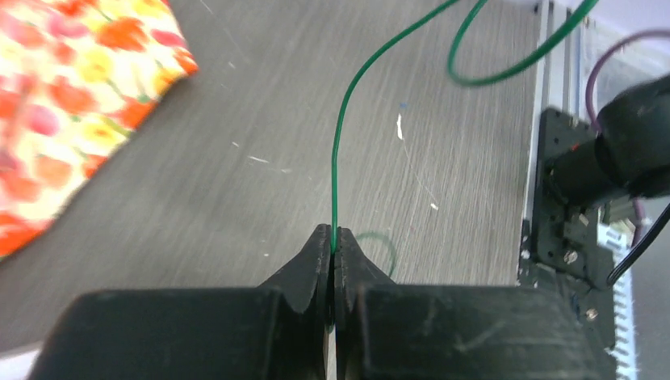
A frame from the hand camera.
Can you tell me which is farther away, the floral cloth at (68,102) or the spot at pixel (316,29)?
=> spot at pixel (316,29)
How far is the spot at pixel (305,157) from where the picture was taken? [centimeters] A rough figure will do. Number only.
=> 33
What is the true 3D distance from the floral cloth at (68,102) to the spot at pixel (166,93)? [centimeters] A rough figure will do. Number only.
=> 7
